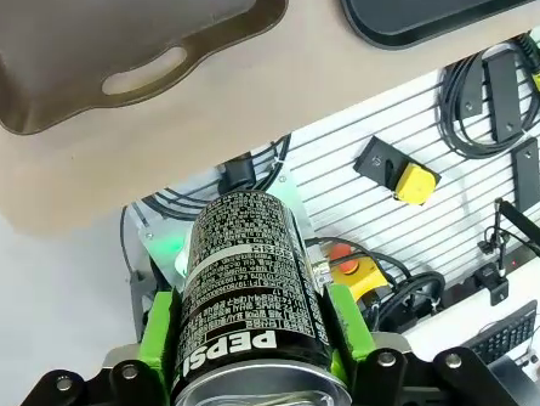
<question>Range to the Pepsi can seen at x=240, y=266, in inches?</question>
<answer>5.3 in</answer>
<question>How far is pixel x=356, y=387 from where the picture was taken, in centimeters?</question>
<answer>10.0 cm</answer>
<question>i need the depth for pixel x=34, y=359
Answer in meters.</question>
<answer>1.641 m</answer>
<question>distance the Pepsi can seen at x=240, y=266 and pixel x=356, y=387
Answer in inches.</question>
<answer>2.1 in</answer>
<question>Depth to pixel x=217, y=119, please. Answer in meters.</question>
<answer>0.425 m</answer>
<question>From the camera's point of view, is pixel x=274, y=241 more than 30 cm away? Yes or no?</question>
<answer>no</answer>
